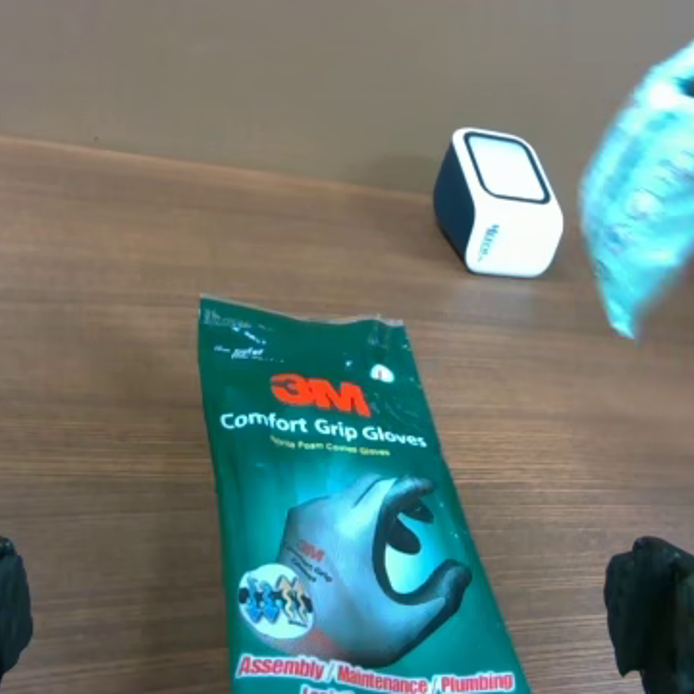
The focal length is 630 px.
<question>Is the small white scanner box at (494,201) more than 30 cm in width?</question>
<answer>no</answer>
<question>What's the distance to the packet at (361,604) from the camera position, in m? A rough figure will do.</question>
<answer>0.25 m, roughly.</answer>
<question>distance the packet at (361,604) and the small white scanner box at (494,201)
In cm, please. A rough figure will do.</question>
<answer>Just about 38 cm.</answer>
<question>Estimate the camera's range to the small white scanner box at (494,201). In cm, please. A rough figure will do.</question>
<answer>Around 52 cm.</answer>
